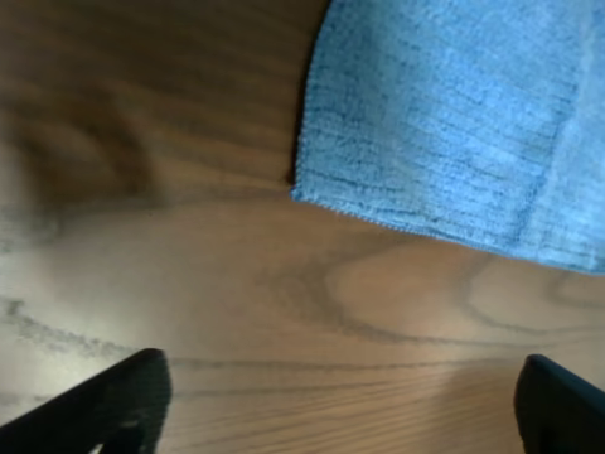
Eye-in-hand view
For a straight-on approach to the cloth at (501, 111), shift the end effector 0.078 m to the right and 0.036 m up.
The approach-axis offset between the TCP and the cloth is 0.132 m.
